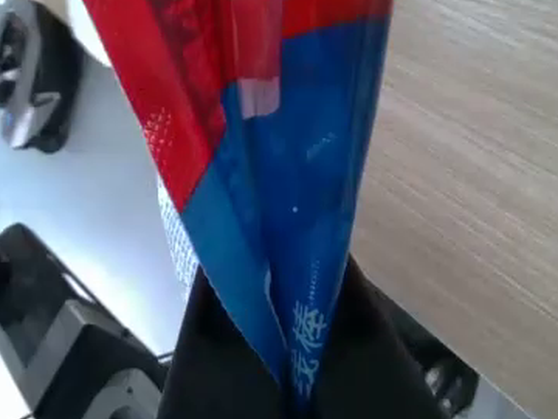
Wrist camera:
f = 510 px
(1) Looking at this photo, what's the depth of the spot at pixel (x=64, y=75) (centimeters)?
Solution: Looks like 196.1cm.
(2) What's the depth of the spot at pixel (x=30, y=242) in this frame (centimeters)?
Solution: It's about 70.1cm away.
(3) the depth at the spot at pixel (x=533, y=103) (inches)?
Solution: Roughly 14.0in.
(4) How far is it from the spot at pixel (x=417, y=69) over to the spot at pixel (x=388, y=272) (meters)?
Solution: They're about 0.159m apart.
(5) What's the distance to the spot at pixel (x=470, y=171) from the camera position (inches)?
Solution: 14.9in.
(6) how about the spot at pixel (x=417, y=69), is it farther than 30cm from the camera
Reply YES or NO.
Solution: YES
